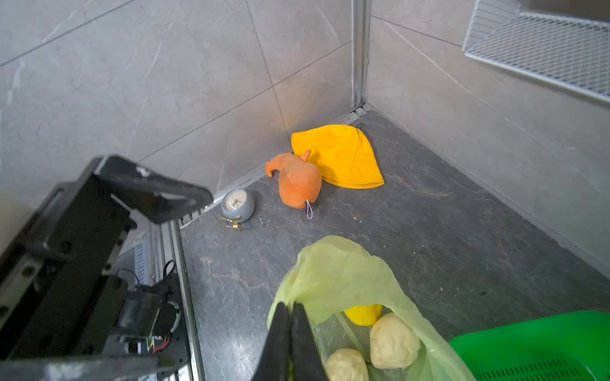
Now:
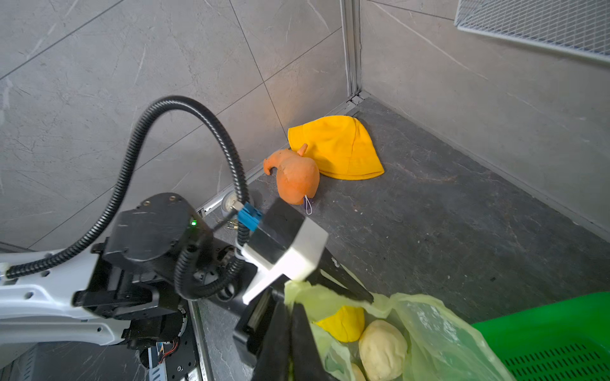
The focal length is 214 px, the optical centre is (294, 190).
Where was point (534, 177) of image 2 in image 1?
[525, 200]
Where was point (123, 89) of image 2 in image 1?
[135, 80]
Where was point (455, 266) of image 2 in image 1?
[448, 279]
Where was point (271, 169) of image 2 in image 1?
[273, 171]
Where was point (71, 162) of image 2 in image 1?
[75, 148]
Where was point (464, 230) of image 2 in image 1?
[458, 244]
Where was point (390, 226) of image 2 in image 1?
[387, 236]
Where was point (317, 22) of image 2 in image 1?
[328, 33]
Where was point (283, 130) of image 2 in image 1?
[287, 134]
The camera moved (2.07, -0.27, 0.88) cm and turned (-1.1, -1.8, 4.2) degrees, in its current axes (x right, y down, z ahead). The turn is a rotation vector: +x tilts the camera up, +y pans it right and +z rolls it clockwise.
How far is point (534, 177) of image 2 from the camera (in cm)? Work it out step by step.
In image 1: (525, 200)
Lens distortion: small
Without the rotation = (525, 200) rotated by (1.1, 1.8, -4.2) degrees = (540, 178)
Parallax in x = 540 - 534 = 6 px, too small to triangulate
Depth by eye ≈ 40.3 cm
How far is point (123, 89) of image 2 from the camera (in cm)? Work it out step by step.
In image 1: (135, 80)
Lens distortion: small, but non-square pixels can throw off triangulation
Depth by eye ≈ 42.8 cm
